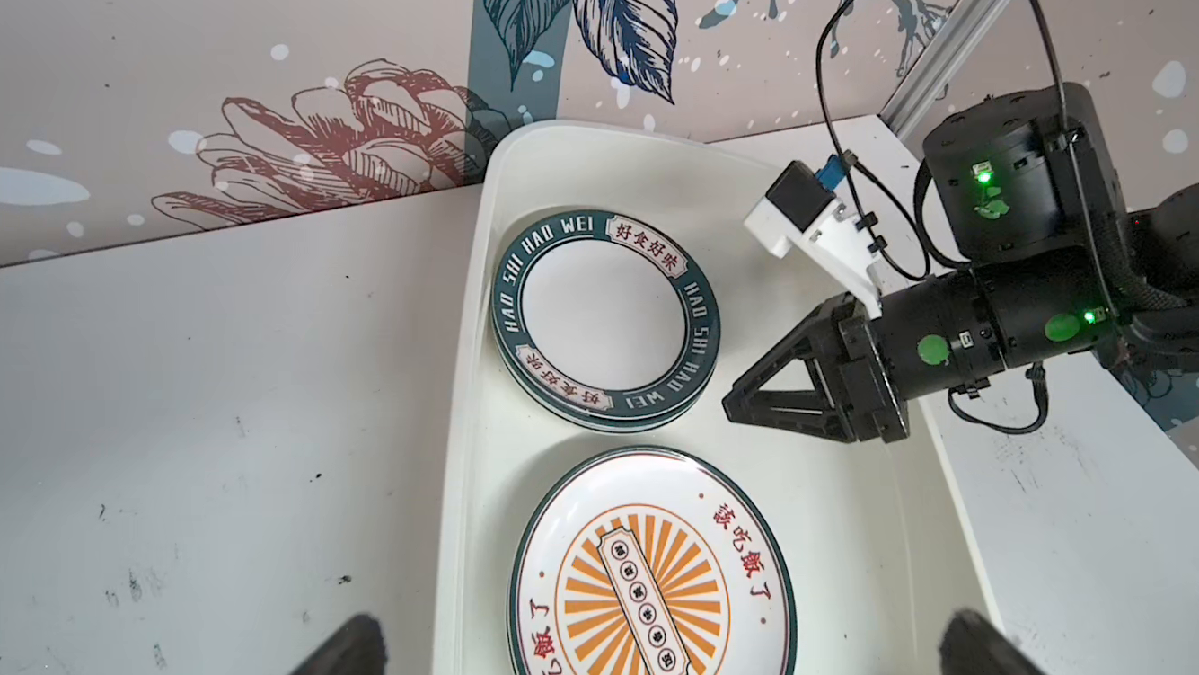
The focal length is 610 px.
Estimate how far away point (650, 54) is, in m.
0.577
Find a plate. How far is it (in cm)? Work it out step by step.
Position in the image: (649, 585)
Opposite edges: (509, 622), (796, 622)
Apparent size = 796 - 509 = 287 px
True size ≈ 18.3 cm
Depth = focal length · true size / apparent size = 610 · 18.3 / 287 = 38.9 cm
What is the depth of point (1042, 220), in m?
0.276
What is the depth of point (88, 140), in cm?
36.6
